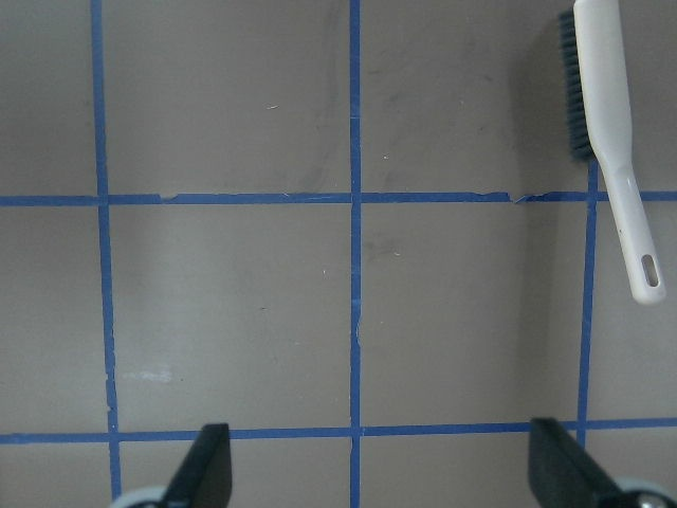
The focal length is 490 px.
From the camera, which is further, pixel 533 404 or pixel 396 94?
pixel 533 404

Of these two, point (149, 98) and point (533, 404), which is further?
point (533, 404)

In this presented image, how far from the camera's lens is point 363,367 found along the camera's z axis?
499 mm

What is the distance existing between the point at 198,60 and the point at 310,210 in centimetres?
17.5

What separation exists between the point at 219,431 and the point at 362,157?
1.221 feet

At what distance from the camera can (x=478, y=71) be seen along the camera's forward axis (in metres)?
0.47

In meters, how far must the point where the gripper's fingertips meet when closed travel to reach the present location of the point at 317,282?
0.33

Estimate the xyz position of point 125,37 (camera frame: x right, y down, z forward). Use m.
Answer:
(-0.200, -0.204, 0.457)

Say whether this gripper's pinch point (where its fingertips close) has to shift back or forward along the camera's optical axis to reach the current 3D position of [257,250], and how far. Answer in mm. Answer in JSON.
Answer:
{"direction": "forward", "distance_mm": 322}

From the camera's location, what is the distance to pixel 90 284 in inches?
18.88

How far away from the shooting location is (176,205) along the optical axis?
0.47 m

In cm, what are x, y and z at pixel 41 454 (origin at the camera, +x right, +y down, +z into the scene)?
(-30.2, 20.2, 49.5)

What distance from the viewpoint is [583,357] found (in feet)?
1.67

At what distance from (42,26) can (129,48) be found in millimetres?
81

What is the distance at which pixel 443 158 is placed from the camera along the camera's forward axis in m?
0.48

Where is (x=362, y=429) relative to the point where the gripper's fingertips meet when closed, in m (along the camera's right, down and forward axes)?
(0.011, 0.121, 0.345)

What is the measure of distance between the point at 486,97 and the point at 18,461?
592 mm

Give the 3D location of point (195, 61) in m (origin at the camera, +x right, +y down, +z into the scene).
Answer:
(-0.136, -0.183, 0.462)

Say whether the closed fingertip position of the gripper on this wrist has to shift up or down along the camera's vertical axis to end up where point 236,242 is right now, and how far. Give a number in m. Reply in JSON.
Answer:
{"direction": "up", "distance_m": 0.070}

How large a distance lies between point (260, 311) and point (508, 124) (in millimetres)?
305

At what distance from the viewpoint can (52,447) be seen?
0.49 meters

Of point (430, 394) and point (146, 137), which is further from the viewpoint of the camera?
point (430, 394)

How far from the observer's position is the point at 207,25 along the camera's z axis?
459 mm

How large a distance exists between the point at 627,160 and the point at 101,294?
1.661 feet

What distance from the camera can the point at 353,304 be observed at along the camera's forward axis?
1.614ft
